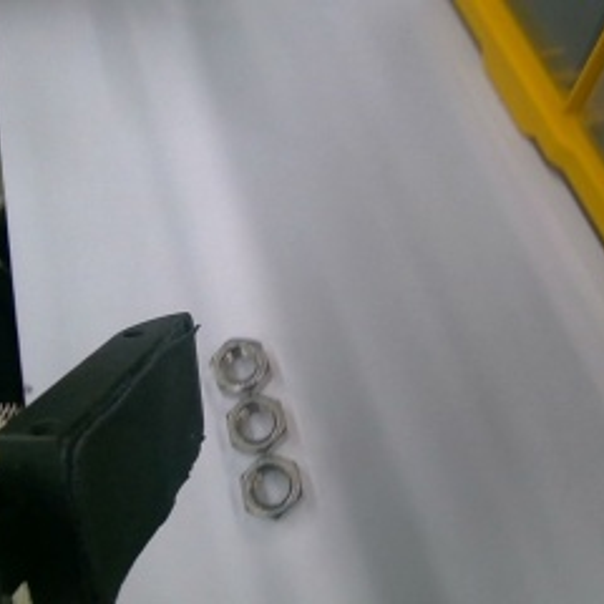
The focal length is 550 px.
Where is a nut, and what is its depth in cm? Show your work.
Position in the image: (265, 507)
Edge pixels: (271, 456), (271, 517)
Size in pixels = 517 - 456 = 61 px
True size ≈ 2.1 cm
Distance = focal length · true size / size in pixels = 550 · 2.1 / 61 = 18.9 cm
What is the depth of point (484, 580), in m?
0.20
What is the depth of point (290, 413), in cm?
21.6
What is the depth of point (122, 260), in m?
0.24
